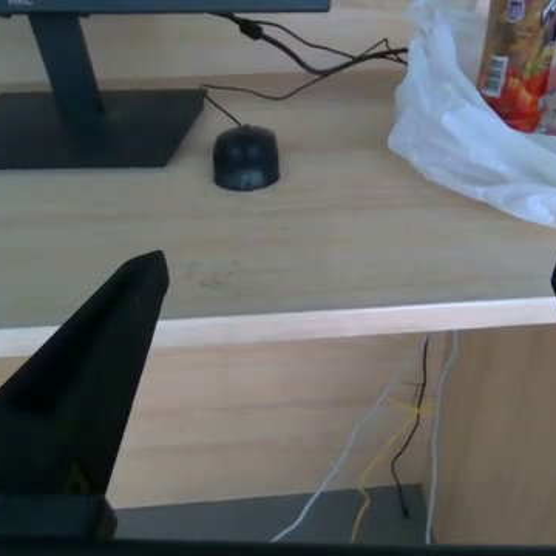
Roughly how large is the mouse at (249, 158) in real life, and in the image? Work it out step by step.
Actual span ~ 4.8 cm
Opposite edges: (213, 158), (278, 158)
Span in pixels = 278 - 213 = 65 px
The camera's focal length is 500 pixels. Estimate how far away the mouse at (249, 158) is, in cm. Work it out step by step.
Distance from the camera = focal length * actual span / span in pixels = 500 * 4.8 / 65 = 36.9 cm
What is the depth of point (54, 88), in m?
0.459
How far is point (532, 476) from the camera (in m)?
0.612
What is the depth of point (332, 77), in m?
0.612
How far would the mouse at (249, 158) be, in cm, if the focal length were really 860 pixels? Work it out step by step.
Distance from the camera = focal length * actual span / span in pixels = 860 * 4.8 / 65 = 63.5 cm
